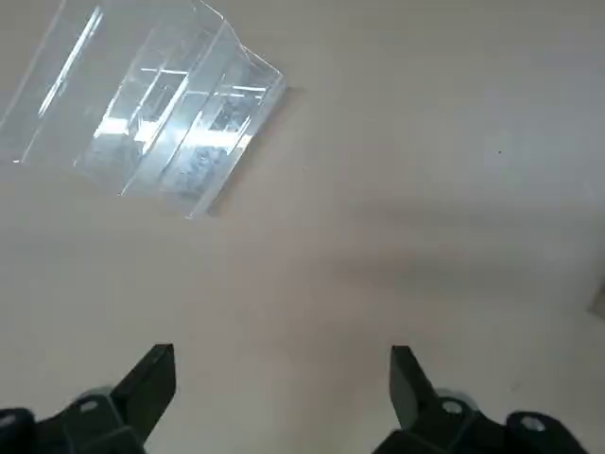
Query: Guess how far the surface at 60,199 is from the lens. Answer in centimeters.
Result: 57.9 cm.
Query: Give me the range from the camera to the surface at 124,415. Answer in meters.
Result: 0.108 m.
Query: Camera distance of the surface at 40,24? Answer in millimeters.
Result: 539 mm.
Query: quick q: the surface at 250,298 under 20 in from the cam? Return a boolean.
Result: False
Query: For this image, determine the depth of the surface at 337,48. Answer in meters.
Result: 0.537 m.
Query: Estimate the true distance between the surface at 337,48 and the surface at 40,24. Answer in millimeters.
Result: 441 mm.
